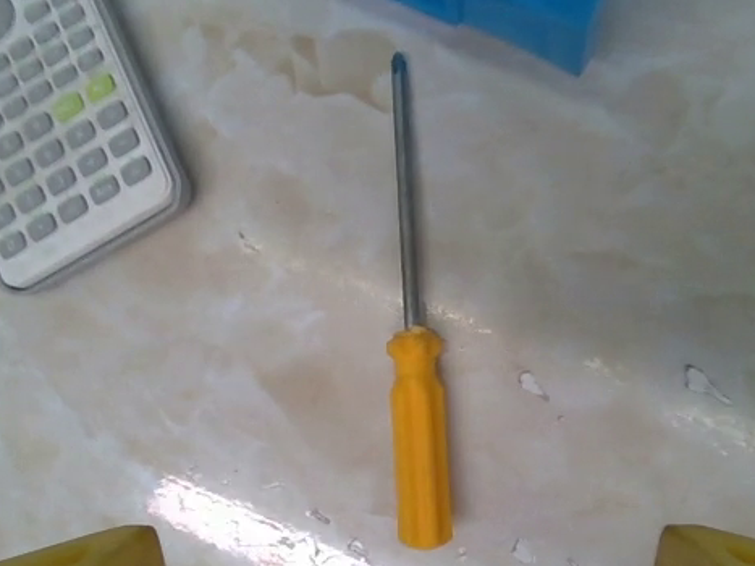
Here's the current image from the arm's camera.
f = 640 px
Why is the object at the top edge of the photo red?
It isn't red; it's blue.

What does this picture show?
A screwdriver with a yellow-orange handle lies on a worn, marbled surface, with part of a grey calculator-like keypad at the upper left and part of a blue object at the top.

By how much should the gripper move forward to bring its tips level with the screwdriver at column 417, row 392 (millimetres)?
103mm.

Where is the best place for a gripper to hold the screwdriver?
Around the middle of its handle.

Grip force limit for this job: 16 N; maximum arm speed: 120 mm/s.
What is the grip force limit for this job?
16 N

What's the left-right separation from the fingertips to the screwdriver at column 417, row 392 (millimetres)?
Right by 4mm.

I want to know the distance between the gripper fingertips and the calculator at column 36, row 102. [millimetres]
225mm.

